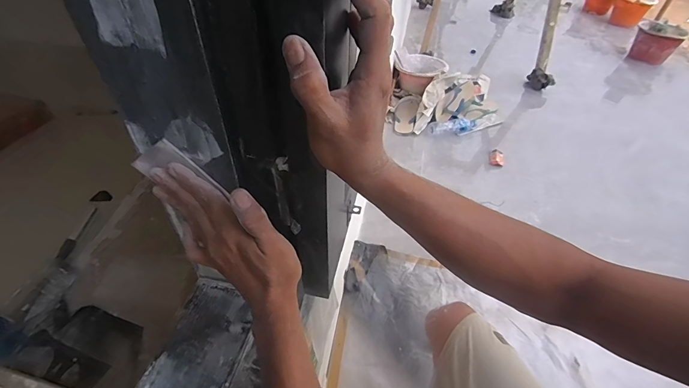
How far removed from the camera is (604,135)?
161.0 cm

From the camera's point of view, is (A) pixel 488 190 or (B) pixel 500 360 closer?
(B) pixel 500 360

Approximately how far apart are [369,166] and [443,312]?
1.431 ft

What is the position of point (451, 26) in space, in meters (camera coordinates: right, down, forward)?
(0.789, -1.238, 2.550)

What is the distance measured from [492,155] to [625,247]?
53.7 cm

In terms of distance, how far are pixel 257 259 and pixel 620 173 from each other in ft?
5.250

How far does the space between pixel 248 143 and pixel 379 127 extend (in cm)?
11.6

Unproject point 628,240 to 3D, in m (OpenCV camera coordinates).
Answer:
(0.919, 0.150, 1.114)

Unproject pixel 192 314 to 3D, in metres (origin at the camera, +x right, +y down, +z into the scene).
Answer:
(-0.189, 0.149, 0.427)

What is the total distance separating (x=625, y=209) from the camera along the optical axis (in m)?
1.218

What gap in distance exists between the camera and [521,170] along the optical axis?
1363 millimetres

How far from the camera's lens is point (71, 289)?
0.887 meters

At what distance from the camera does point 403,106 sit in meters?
1.588

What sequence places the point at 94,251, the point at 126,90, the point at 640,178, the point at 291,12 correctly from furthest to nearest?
the point at 640,178 > the point at 94,251 > the point at 126,90 > the point at 291,12

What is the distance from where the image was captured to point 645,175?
1.383m

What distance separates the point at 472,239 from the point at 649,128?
1970 mm

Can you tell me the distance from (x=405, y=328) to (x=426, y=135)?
88.6 cm

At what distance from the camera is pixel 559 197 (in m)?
1.263

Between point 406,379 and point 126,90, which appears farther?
point 406,379

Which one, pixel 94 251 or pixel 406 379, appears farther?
pixel 94 251

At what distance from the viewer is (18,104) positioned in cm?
134.1

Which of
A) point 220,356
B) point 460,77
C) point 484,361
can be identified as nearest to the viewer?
point 220,356

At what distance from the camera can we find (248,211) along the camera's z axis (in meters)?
0.298
